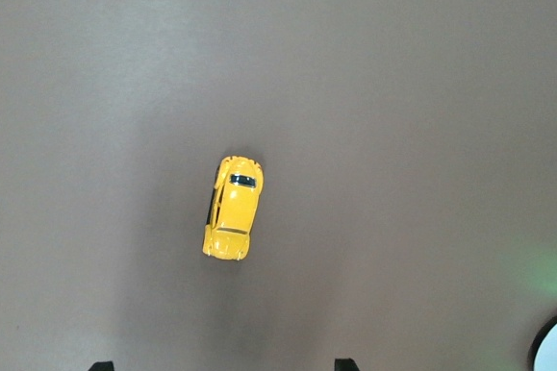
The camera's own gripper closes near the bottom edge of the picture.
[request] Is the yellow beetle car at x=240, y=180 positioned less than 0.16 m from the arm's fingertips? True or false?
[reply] False
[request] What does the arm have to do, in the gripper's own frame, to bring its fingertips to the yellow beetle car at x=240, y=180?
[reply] Right 0.002 m / up 0.085 m / forward 0.211 m
